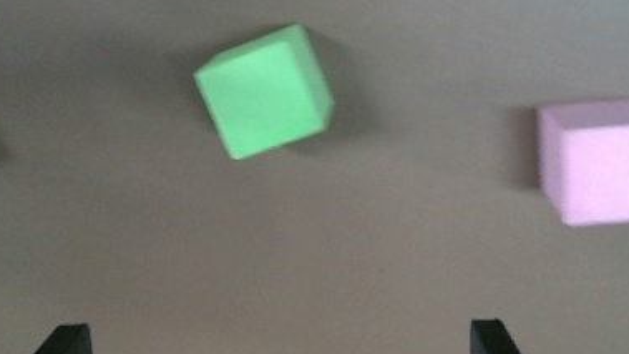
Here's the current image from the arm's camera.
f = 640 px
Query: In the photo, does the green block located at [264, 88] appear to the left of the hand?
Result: yep
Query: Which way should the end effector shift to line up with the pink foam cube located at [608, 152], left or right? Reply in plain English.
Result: To reach the pink foam cube located at [608, 152], the hand has to go right.
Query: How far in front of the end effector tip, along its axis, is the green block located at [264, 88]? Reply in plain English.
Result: Along the gripper's pointing direction, the green block located at [264, 88] lies ahead of the fingertips by 22.1 centimetres.
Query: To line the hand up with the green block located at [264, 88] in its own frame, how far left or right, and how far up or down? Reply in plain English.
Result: The alignment correction needed for the green block located at [264, 88] in gripper coordinates is 2.3 centimetres left and 3.8 centimetres up.
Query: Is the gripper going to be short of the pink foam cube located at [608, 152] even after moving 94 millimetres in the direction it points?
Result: yep
